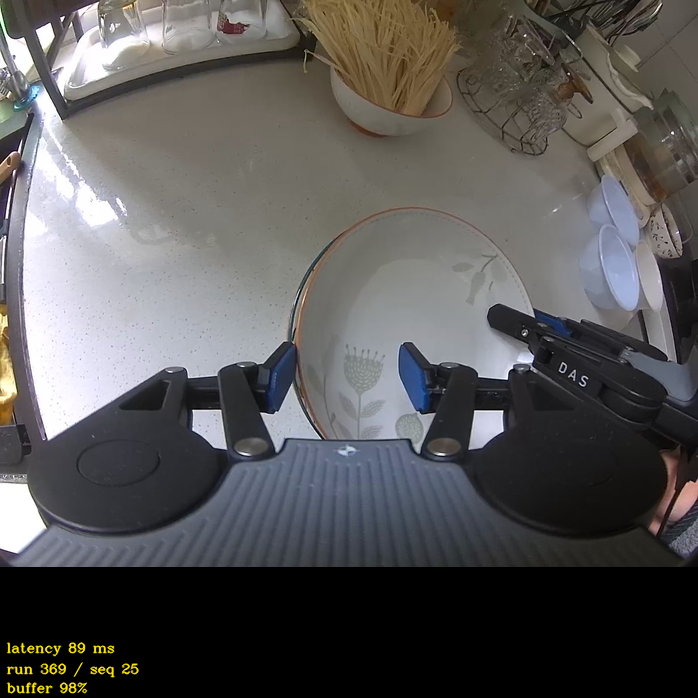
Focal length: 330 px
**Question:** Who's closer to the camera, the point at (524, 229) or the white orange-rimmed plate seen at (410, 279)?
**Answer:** The white orange-rimmed plate seen at (410, 279)

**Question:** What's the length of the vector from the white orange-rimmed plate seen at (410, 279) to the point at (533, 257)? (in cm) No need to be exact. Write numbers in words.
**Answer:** Twenty centimetres

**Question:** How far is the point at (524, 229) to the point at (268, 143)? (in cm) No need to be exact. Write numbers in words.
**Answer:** Twenty-nine centimetres

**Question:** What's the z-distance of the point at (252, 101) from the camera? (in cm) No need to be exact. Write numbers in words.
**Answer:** Twenty-eight centimetres

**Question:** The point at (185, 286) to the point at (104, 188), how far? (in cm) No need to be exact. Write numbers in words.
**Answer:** Twelve centimetres

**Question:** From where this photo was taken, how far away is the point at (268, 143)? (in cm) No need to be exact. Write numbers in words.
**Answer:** Twenty-seven centimetres

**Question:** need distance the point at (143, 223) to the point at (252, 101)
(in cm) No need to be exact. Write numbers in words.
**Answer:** Sixteen centimetres

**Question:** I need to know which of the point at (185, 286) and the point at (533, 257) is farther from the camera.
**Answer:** The point at (533, 257)

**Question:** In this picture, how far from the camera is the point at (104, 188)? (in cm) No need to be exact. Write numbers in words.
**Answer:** Twenty-one centimetres

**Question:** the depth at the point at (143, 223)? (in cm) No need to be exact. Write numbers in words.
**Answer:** Twenty-two centimetres

